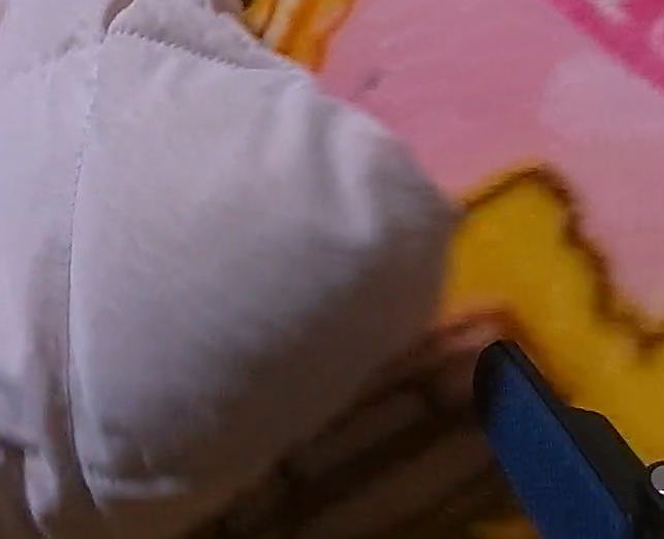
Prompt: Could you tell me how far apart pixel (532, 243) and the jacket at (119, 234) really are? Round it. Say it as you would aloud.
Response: Twelve centimetres.

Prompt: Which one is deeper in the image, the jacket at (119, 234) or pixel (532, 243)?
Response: Pixel (532, 243).

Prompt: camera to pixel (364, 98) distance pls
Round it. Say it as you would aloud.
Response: Twenty-three centimetres.

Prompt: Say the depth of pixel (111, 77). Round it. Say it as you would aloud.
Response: Ten centimetres.

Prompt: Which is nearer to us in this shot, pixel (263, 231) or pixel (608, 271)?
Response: Pixel (263, 231).

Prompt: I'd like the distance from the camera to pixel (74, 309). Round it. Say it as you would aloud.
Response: Nine centimetres.

